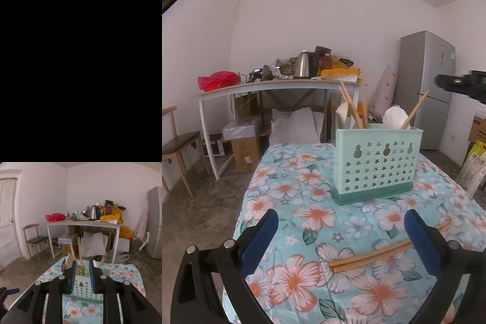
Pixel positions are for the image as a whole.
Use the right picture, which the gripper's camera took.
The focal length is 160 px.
1. The spot at x=337, y=122 is less than 130 millimeters from camera, true?
No.
2. How far is the mint utensil holder at x=376, y=164 from where the picture was taken in millimetres? A rough figure will do. Just the number.
272
3. In three-dimensional space, how far apart are the mint utensil holder at x=376, y=164 and the spot at x=405, y=200 in millimetres? A rough figure will do. Just the number.
99
4. Tell me if the white spoon at x=393, y=118 is nearer to the camera than 500 millimeters.
Yes.
